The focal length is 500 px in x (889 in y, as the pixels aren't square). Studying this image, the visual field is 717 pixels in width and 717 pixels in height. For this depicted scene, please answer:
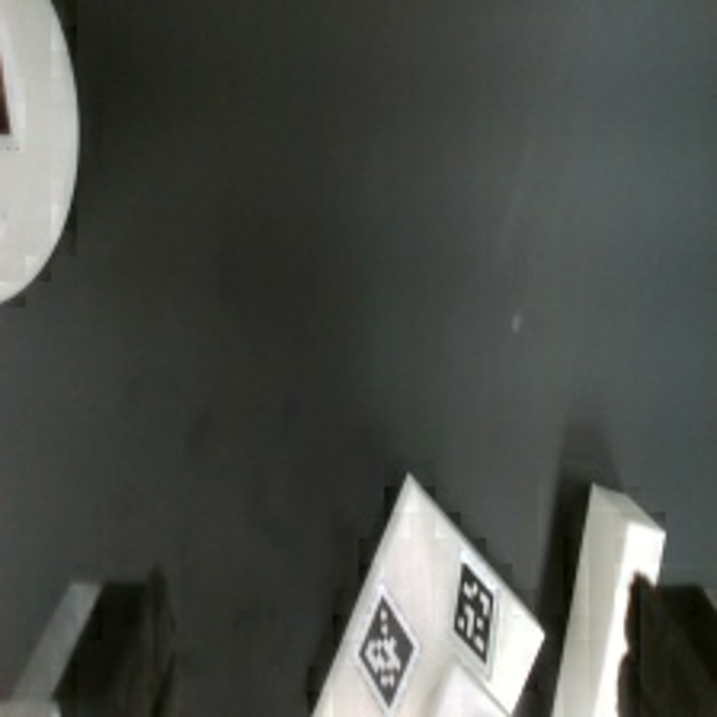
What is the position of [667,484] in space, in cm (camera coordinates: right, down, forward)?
(16.3, 4.0, 27.3)

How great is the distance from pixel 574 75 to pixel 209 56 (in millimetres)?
167

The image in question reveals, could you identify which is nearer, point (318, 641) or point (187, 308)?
point (187, 308)

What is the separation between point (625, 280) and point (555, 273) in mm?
38

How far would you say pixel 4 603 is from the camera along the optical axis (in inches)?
8.88

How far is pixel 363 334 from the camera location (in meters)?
0.238

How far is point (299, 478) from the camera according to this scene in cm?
24.1

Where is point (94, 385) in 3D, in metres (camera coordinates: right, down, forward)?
(-0.118, 0.008, 0.222)

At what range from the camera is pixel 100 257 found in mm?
217

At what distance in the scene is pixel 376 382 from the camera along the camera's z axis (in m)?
0.242

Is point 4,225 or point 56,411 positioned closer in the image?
point 4,225

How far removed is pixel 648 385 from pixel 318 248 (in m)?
0.176

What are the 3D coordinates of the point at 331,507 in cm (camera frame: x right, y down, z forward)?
(-1.6, 4.2, 24.5)

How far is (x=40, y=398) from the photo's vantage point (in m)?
0.219

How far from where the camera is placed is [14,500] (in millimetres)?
222

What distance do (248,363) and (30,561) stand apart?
108mm

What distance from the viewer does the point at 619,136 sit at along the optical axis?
0.248 meters

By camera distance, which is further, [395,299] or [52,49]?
[395,299]

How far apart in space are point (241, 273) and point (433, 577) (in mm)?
119

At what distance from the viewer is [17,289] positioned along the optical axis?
210mm

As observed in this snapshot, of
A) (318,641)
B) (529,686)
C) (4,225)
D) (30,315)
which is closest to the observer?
(4,225)

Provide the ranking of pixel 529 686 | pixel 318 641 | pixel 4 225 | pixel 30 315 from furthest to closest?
pixel 529 686 → pixel 318 641 → pixel 30 315 → pixel 4 225

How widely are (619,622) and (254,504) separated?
17.6 cm
